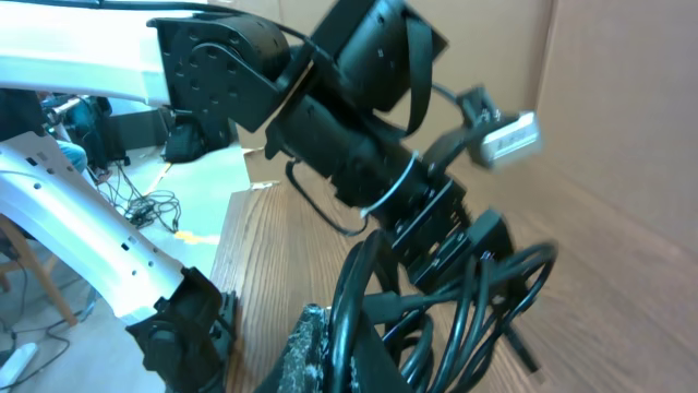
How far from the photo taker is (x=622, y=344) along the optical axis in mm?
453

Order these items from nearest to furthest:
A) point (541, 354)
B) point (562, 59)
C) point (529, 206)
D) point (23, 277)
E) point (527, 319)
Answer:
1. point (541, 354)
2. point (527, 319)
3. point (529, 206)
4. point (562, 59)
5. point (23, 277)

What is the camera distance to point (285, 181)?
956 millimetres

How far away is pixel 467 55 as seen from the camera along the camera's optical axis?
34.19 inches

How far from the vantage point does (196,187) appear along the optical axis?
294.8 centimetres

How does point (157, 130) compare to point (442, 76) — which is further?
point (157, 130)

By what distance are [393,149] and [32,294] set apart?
2.452 m

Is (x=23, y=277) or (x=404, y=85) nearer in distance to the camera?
(x=404, y=85)

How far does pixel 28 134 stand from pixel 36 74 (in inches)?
4.09

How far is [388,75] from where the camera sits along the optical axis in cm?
21.0

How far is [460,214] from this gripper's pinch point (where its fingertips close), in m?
0.155

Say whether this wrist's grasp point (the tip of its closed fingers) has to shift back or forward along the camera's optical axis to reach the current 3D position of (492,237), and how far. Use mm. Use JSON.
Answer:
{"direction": "forward", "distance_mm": 115}

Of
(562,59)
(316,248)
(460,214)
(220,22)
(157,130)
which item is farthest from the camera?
(157,130)

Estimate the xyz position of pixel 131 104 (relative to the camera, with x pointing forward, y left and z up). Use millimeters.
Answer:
(3522, 2153, 904)

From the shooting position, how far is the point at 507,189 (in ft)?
2.688

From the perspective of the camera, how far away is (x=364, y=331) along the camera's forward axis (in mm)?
77

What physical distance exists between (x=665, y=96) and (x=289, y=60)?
0.680m

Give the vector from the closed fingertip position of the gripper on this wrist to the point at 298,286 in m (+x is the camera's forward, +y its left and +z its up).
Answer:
(0.510, 0.081, -0.123)

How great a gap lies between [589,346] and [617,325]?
62mm

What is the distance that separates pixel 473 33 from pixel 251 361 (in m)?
0.838

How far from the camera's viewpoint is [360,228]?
0.736 meters

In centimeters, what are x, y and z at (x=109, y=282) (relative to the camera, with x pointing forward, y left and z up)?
(34.4, 23.2, -8.6)

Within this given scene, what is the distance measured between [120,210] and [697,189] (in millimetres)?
3148

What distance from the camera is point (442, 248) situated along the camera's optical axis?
222 mm

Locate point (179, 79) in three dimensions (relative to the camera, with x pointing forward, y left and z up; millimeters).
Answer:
(218, 103, 71)

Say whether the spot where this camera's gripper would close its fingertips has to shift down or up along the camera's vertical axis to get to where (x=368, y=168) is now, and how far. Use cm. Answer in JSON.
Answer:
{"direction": "up", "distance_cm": 5.2}

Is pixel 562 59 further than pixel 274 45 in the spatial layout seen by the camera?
Yes
